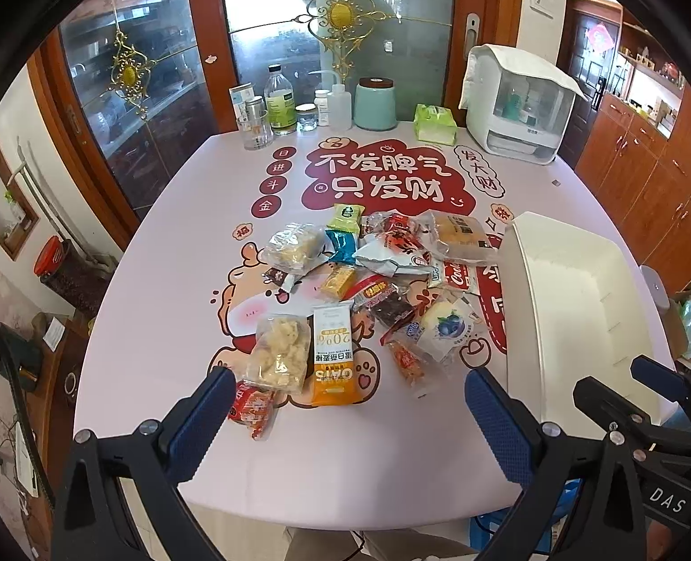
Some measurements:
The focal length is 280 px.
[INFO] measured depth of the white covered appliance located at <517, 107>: 465 millimetres
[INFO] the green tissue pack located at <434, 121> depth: 557 millimetres
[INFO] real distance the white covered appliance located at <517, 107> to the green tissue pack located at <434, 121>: 219 millimetres
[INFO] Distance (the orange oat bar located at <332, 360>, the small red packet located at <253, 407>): 98 millimetres
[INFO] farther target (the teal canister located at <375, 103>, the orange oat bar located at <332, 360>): the teal canister
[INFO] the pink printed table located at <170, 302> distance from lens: 355 millimetres
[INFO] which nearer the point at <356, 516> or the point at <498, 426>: the point at <498, 426>
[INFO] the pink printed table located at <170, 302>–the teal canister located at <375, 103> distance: 617 millimetres
